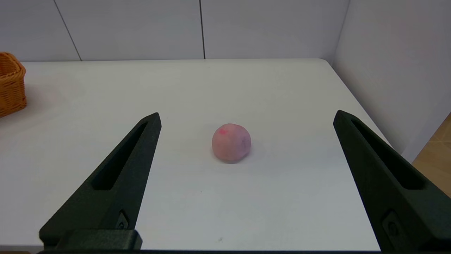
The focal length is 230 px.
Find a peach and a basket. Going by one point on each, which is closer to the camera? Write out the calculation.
Peach: pixel (231, 143), depth ~ 32.0 cm
Basket: pixel (10, 84), depth ~ 43.5 cm
Depths: 32.0 < 43.5
Answer: peach
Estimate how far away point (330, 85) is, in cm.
53.2
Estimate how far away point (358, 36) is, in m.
0.53
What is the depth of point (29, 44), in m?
0.66
